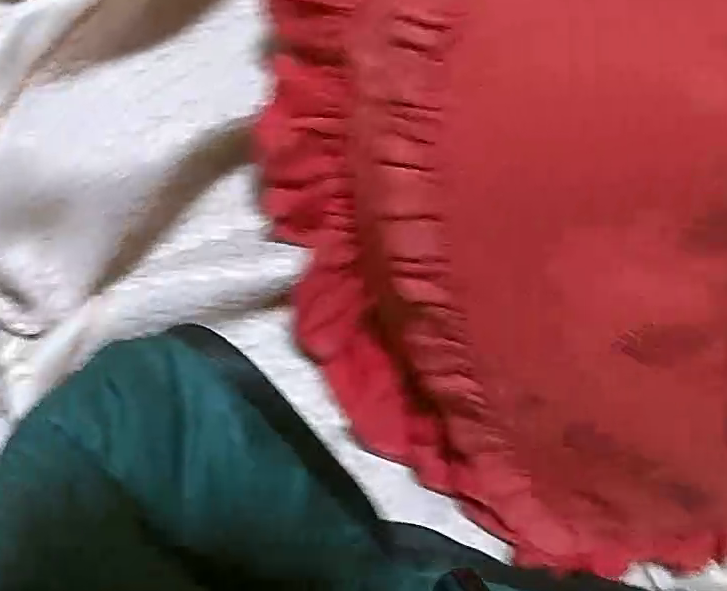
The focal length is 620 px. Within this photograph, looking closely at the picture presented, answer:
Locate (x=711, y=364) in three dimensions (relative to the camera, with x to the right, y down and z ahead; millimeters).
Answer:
(151, 20, 234)

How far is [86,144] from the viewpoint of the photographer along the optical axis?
0.227m

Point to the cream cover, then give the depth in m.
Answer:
[32, 93], 0.220 m

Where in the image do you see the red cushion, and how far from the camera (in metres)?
(612, 183), 0.208 metres

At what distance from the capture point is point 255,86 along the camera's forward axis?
263 millimetres

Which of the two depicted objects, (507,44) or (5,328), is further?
(5,328)

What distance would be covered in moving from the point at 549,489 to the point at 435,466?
0.056m

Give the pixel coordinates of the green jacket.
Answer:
(172, 563)

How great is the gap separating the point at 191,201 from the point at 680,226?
0.684 ft

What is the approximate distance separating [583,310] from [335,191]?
0.106 metres

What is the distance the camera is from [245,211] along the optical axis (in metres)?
0.286

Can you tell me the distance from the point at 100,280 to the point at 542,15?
0.208 metres

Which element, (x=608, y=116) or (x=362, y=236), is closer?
(x=608, y=116)

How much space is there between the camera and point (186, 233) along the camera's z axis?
27.9cm

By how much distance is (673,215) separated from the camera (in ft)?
0.698

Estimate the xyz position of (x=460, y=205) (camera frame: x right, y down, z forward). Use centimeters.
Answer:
(3.4, -3.1, 21.2)

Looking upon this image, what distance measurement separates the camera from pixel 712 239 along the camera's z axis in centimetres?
21.7

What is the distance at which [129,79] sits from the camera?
24.4 centimetres

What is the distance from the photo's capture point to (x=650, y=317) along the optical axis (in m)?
0.223
